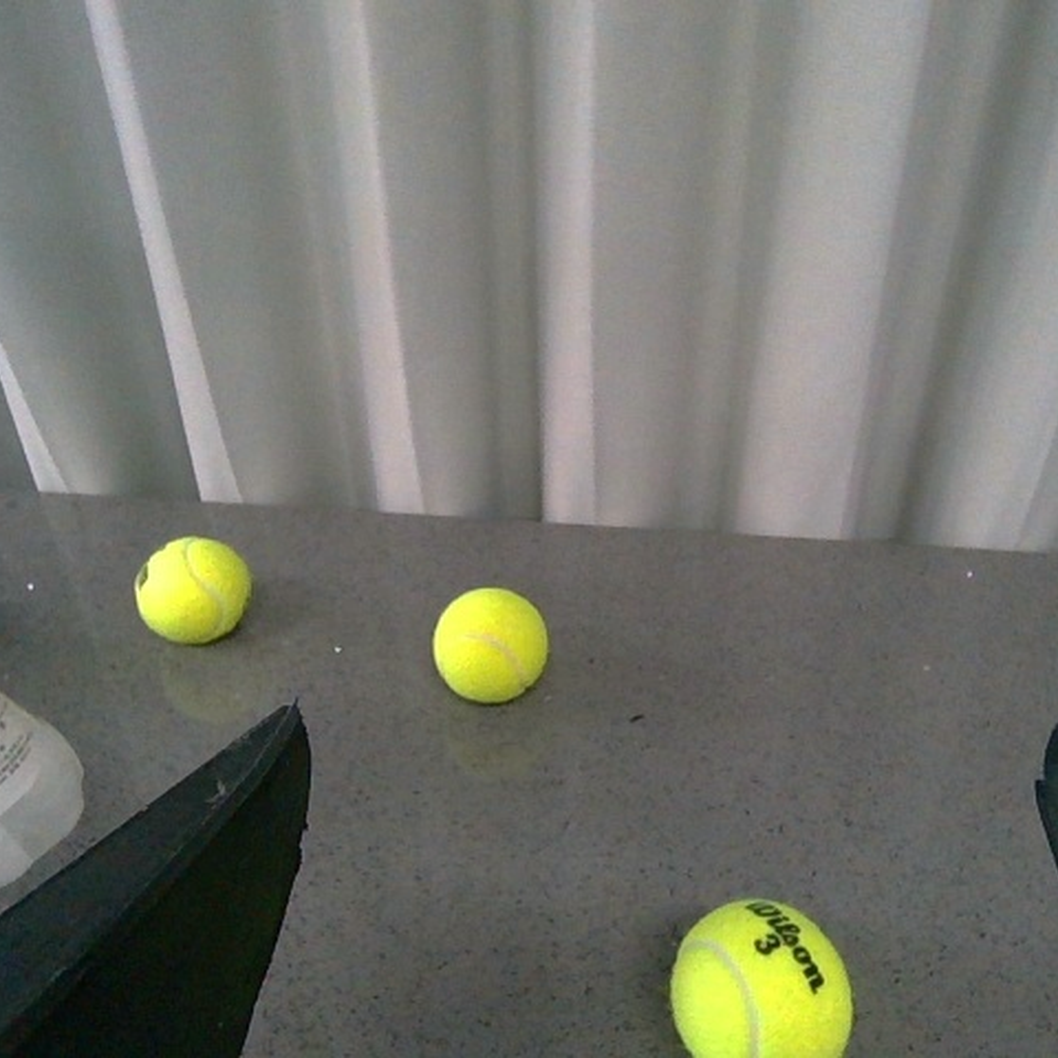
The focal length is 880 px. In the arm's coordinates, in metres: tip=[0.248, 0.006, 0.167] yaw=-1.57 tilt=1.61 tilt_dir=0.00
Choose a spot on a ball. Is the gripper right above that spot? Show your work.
Ball: pixel (761, 990)
Where the gripper would land: below the image
Error right in the image ≈ 0.049 m
Error up in the image ≈ 0.121 m
Image right, in the arm's axes = (cos(yaw), sin(yaw)) = (cos(-1.57), sin(-1.57)) = (0.001, -1.000)
Image up, in the arm's axes = (-sin(yaw), cos(yaw)) = (1.000, 0.001)
Move = error right × image right + error up × image up = 0.049 × (0.001, -1.000) + 0.121 × (1.000, 0.001) = (0.121, -0.049) m
Target = tip + move = (0.248, 0.006) + (0.121, -0.049) = (0.369, -0.043) m
Length of the move = √(0.121² + (-0.049)²) = 0.131 m
Lined up (within 0.02 m)? 0.131 ≥ 0.02, so no
